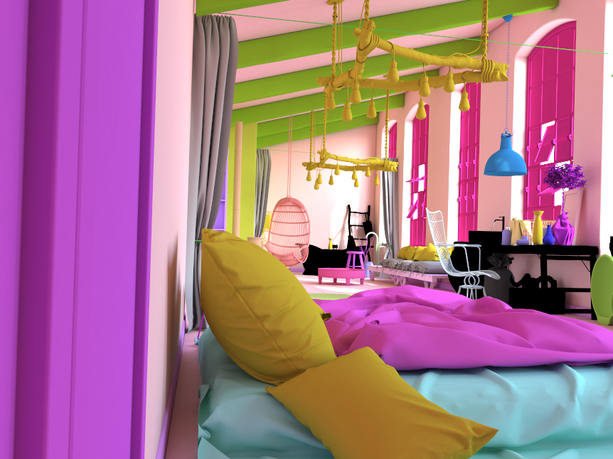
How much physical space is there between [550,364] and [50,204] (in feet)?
9.32

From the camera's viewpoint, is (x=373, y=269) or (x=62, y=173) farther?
(x=373, y=269)

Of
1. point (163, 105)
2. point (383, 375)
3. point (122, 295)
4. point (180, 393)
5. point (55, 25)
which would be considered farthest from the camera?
point (180, 393)

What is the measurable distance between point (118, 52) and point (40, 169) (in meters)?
0.53

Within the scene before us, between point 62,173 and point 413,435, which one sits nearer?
point 62,173

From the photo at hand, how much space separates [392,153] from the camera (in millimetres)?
15447

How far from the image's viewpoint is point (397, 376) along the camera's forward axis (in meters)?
2.21

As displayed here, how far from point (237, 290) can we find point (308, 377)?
1.34 ft

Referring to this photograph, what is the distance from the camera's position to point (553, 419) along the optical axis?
2.39 meters

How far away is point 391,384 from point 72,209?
1757 mm

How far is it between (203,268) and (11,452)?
1866 millimetres

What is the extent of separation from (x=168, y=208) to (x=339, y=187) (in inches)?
547

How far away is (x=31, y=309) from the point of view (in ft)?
1.48

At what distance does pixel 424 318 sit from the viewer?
127 inches

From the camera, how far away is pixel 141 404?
50.5 inches

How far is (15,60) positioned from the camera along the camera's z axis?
42cm

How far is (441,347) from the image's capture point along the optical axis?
2663 millimetres

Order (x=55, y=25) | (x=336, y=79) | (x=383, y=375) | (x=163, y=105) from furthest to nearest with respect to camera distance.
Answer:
(x=336, y=79), (x=383, y=375), (x=163, y=105), (x=55, y=25)

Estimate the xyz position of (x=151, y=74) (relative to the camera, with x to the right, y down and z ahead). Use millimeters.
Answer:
(-319, -317, 1295)

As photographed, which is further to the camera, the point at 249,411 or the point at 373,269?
the point at 373,269

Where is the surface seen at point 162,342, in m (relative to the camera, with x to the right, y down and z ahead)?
(-0.47, 0.37, 2.06)

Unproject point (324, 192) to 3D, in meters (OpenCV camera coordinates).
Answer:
(0.46, -0.94, 15.90)

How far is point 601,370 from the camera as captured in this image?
113 inches
